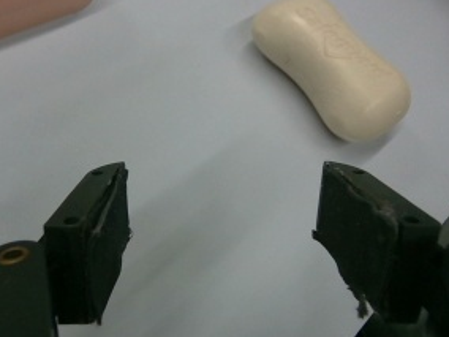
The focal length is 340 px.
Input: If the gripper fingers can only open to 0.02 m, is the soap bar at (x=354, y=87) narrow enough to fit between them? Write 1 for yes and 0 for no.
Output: 0
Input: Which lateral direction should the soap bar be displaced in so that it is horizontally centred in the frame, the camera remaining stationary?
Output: left
